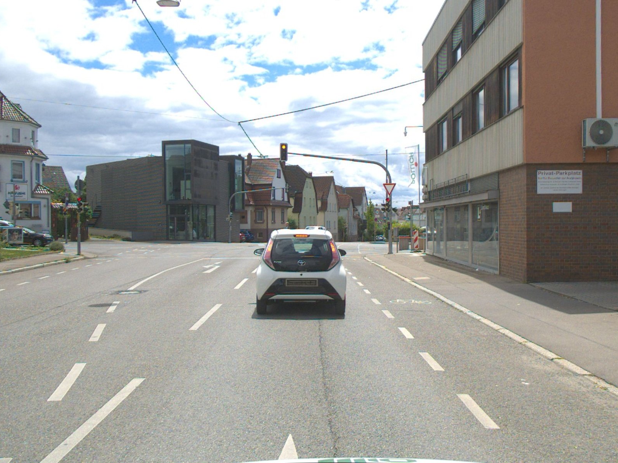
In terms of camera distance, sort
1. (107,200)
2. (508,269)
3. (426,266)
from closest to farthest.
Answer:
(508,269) → (426,266) → (107,200)

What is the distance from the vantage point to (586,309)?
11542 millimetres

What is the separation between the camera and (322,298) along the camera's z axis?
10476 millimetres

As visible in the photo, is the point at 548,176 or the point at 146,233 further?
the point at 146,233

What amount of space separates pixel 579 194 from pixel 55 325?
12.9 m

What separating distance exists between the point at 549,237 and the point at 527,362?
963 centimetres

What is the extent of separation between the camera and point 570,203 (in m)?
16.1

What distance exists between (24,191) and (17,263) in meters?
33.6

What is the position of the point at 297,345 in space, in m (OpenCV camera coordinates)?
(-0.15, 1.43, 8.24)

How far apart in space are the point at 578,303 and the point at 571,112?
231 inches

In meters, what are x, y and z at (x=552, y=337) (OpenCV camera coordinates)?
(3.49, 1.44, 8.79)

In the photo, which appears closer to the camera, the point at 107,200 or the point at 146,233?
the point at 146,233

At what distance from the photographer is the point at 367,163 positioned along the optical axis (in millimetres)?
37008

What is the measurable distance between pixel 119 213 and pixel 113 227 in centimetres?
249

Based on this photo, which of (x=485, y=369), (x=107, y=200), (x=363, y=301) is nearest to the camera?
(x=485, y=369)

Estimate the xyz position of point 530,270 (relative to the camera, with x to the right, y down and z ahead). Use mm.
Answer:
(5812, 981, 16180)

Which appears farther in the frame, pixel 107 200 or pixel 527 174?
pixel 107 200

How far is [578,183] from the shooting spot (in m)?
15.7

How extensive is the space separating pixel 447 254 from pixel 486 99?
8394 mm

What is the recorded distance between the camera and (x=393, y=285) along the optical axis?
17226 mm

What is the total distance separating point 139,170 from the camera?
65.6m

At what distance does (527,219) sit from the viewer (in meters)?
16.2

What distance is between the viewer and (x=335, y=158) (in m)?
36.8
